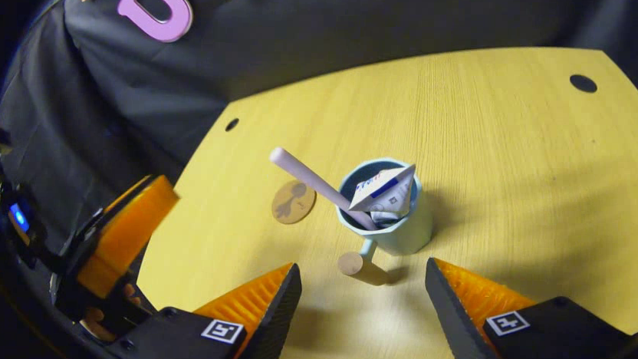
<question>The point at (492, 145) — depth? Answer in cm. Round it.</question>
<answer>25cm.</answer>
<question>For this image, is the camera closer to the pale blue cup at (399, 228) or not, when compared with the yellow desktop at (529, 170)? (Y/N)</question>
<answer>Y</answer>
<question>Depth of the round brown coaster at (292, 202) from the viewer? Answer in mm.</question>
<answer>Close to 374mm.</answer>
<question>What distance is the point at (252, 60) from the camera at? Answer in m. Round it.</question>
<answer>Roughly 0.56m.</answer>
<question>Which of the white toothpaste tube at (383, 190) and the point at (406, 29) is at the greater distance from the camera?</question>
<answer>The point at (406, 29) is more distant.</answer>
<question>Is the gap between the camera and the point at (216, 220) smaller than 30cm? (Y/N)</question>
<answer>N</answer>
